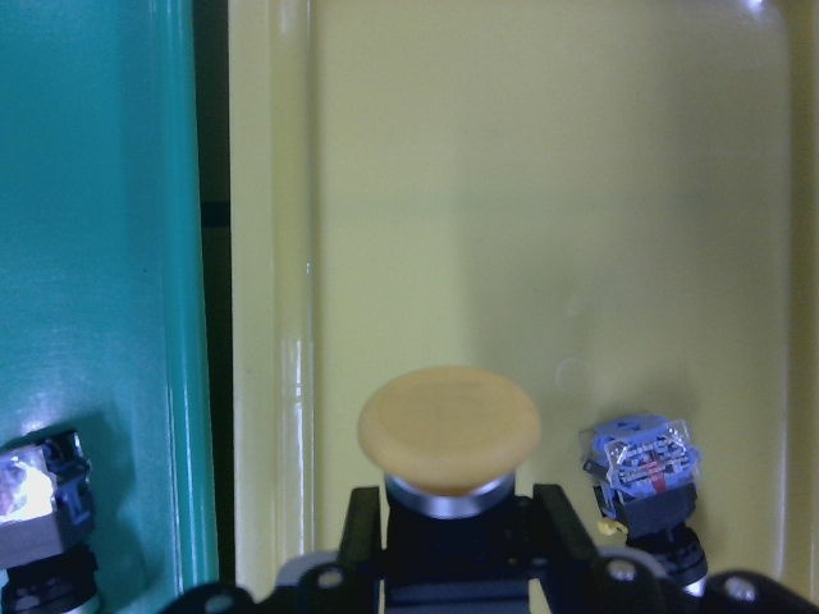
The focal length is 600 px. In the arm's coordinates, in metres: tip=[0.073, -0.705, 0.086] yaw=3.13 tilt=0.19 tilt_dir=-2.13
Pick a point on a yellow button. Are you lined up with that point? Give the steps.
Yellow button: pixel (448, 429)
Where the gripper would land: (455, 521)
Error right in the image ≈ -0.004 m
Error up in the image ≈ 0.028 m
Image right, in the arm's axes = (cos(yaw), sin(yaw)) = (cos(3.13), sin(3.13)) = (-1.000, 0.012)
Image up, in the arm's axes = (-sin(yaw), cos(yaw)) = (-0.012, -1.000)
Move = error right × image right + error up × image up = -0.004 × (-1.000, 0.012) + 0.028 × (-0.012, -1.000) = (0.004, -0.028) m
Target = tip + move = (0.073, -0.705) + (0.004, -0.028) = (0.077, -0.733) m
Length of the move = √(0.004² + (-0.028)²) = 0.028 m
Lined up (within 0.02 m)? 0.028 ≥ 0.02, so no
